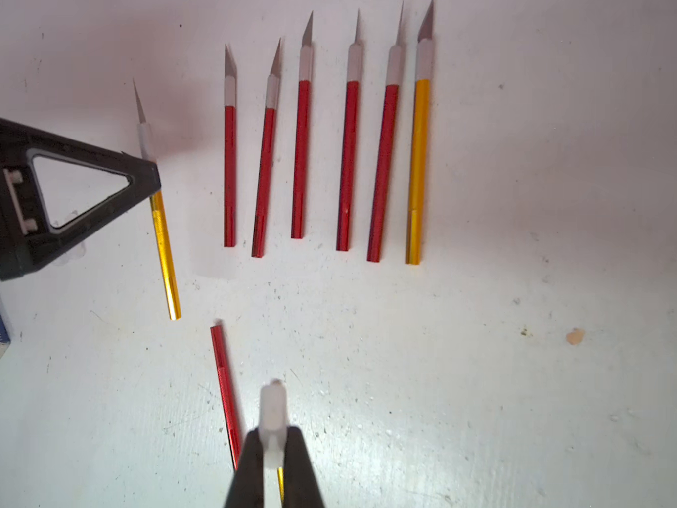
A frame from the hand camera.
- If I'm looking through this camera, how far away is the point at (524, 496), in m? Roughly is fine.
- 0.18 m
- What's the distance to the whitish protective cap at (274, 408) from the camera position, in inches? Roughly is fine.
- 4 in
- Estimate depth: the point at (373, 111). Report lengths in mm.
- 210 mm
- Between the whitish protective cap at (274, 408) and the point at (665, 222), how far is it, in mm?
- 187 mm
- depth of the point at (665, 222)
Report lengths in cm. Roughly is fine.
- 18 cm
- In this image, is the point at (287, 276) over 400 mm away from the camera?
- no
